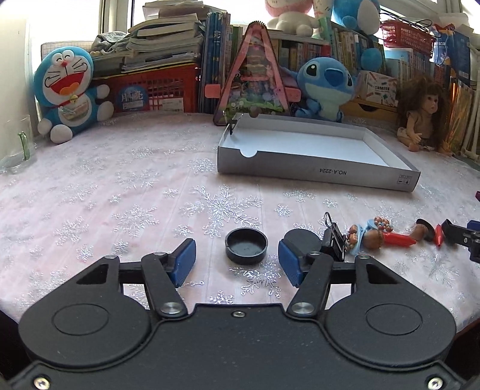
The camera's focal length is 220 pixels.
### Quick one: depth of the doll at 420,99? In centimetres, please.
The camera is 44.5 centimetres from the doll at 420,99.

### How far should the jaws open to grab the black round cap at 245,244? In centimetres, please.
About 3.4 centimetres.

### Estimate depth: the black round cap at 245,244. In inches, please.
7.1 inches.

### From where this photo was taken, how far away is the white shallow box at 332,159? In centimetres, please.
26.2 centimetres or so.

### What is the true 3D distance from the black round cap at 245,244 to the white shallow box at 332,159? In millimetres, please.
I'd say 162 millimetres.

